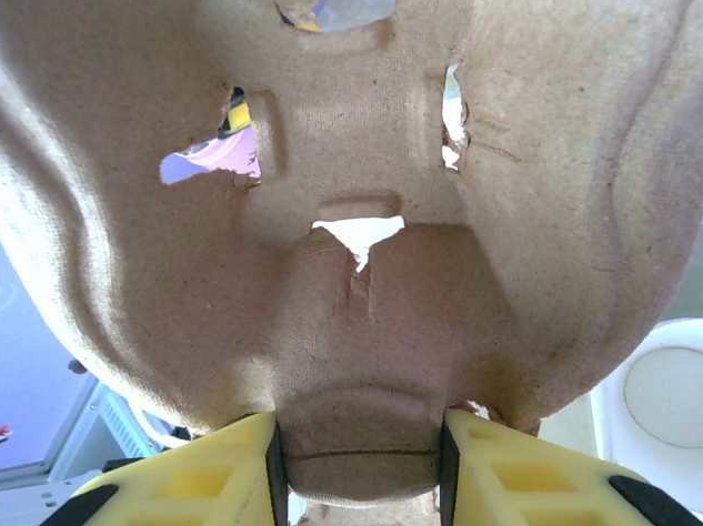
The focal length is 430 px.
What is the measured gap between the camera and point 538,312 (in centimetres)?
8.4

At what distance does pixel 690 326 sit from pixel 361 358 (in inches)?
11.67

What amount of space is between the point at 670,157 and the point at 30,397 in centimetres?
81.5

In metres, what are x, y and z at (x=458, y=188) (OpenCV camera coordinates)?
(0.023, -0.016, 0.094)

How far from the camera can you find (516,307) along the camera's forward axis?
0.287ft

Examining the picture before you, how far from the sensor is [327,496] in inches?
3.37

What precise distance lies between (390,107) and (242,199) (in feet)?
0.119

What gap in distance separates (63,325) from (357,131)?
0.064 m

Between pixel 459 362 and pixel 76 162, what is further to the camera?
pixel 459 362

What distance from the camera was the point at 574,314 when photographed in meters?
0.079

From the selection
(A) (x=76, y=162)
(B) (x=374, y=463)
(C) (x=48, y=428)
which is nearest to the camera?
(A) (x=76, y=162)

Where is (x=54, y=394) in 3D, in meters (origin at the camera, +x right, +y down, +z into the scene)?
(-0.464, 0.206, 0.673)

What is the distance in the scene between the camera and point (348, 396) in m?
0.083

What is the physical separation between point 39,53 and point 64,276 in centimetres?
3.3

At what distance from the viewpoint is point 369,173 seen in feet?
0.303

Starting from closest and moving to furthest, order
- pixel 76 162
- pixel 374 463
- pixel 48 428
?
pixel 76 162 < pixel 374 463 < pixel 48 428

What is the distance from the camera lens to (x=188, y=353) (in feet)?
0.278

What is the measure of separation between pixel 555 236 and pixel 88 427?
2.613ft

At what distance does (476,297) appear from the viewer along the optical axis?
0.300ft

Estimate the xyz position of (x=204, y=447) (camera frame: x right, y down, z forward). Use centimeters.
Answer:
(-2.5, 3.2, 7.5)

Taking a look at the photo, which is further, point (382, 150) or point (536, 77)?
point (382, 150)

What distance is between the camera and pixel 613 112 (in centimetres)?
6.3

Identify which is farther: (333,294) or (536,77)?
(333,294)
